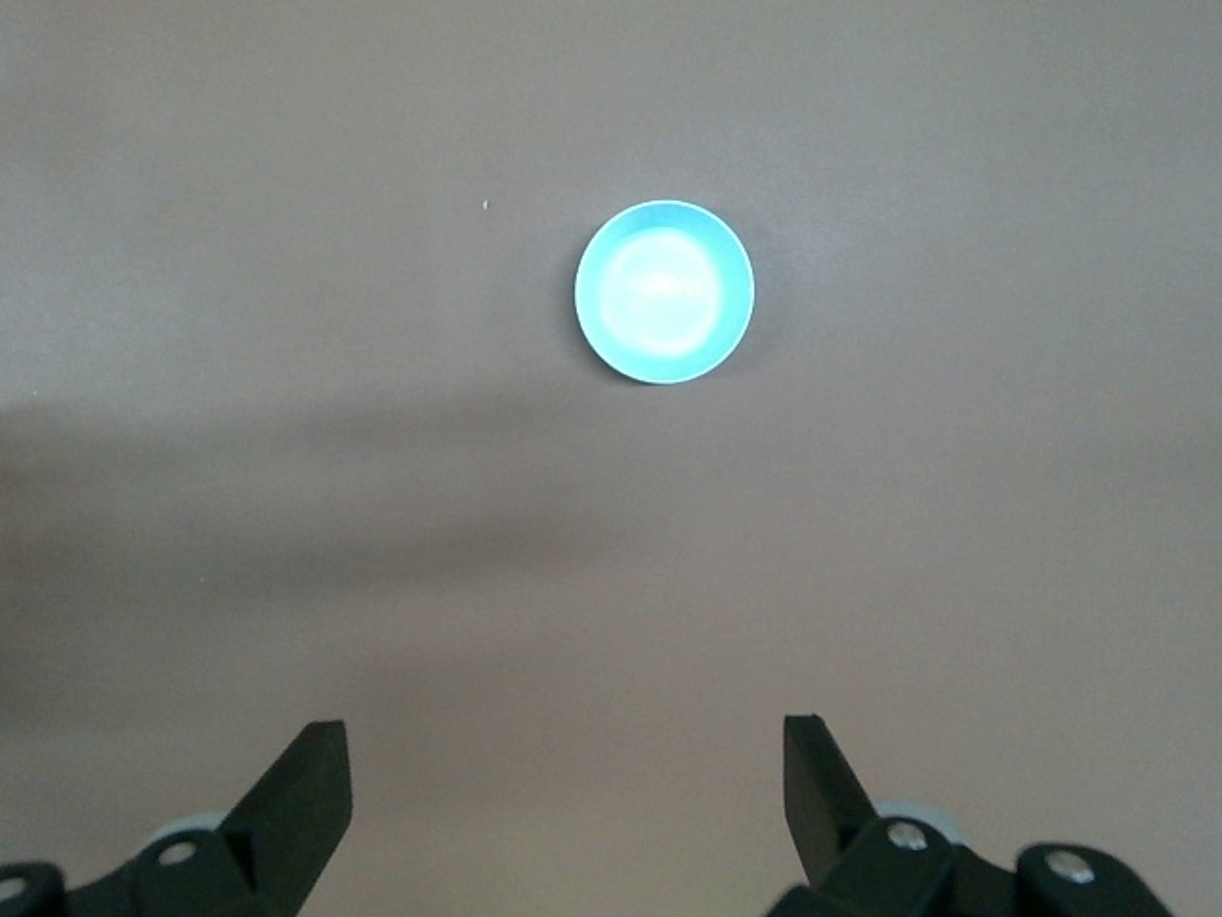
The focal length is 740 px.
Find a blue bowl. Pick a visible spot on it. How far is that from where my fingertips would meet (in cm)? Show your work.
Where the fingertips would meet: at (567, 730), depth ≈ 16.4 cm
Blue bowl: at (663, 272), depth ≈ 52.1 cm
Forward = object depth - fingertip depth = 52.1 - 16.4 = 35.7 cm
Right of the fingertips ≈ 4.4 cm
Down from the fingertips ≈ -19.3 cm
Straight-line distance = sqrt(forward^2 + right^2 + down^2) = sqrt(35.7^2 + 4.4^2 + (-19.3)^2) = 40.8 cm
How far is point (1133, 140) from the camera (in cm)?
51.7
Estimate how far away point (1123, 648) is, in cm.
58.9
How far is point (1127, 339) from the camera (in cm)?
54.3
